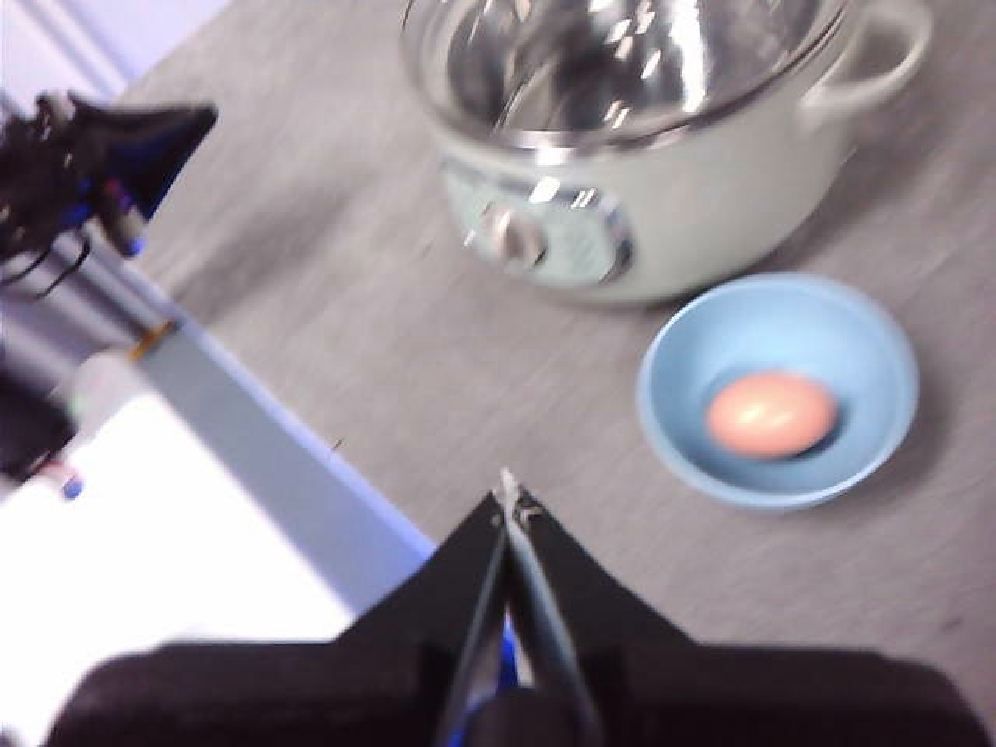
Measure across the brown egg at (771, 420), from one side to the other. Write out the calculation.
Real span ≈ 4.5 cm
Opposite edges: (771, 371), (771, 459)
Span in the image = 459 − 371 = 88 px
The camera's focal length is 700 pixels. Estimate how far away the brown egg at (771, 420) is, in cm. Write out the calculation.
Distance from the camera = focal length × real span ÷ span in the image = 700 × 4.5 ÷ 88 = 35.8 cm
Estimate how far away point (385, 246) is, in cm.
53.3
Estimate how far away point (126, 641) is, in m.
0.427
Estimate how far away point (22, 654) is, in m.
0.441
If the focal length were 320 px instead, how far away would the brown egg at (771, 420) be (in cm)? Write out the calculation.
Distance from the camera = focal length × real span ÷ span in the image = 320 × 4.5 ÷ 88 = 16.4 cm
